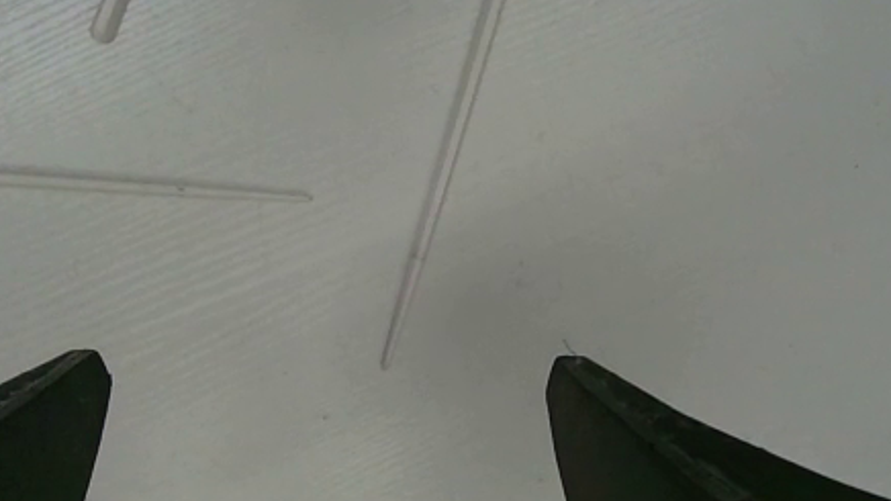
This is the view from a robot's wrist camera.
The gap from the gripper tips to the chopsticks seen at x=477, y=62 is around 205 mm.
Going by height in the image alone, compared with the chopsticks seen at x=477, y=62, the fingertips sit lower.
